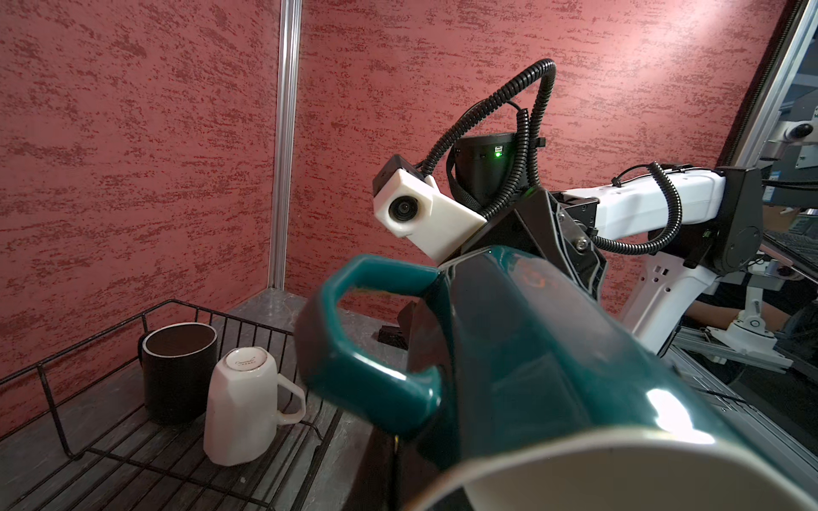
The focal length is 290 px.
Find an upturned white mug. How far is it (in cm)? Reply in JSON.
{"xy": [241, 411], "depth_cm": 33.4}
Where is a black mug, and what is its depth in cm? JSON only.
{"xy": [179, 371], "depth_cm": 36.2}
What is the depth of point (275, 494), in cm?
33.5
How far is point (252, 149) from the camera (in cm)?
68.2
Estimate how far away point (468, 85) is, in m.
0.670
